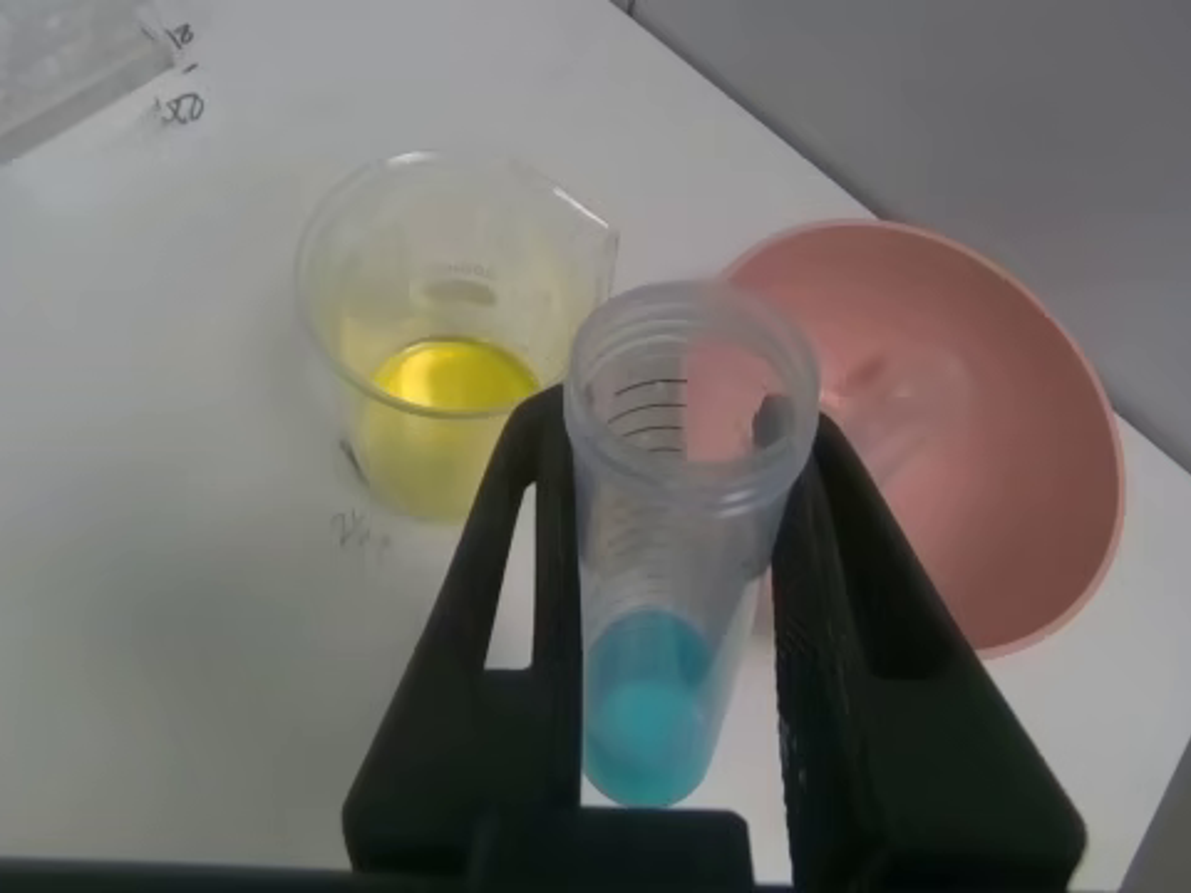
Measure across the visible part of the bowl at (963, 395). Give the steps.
Physical size ≈ 14.4 cm
Edge pixels: (841, 222), (1089, 593)
Apparent size = √((1089 - 841)² + (593 - 222)²) = 446 px
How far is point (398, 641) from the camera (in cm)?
27.2
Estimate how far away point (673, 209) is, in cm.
35.8
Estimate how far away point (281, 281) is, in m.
0.311
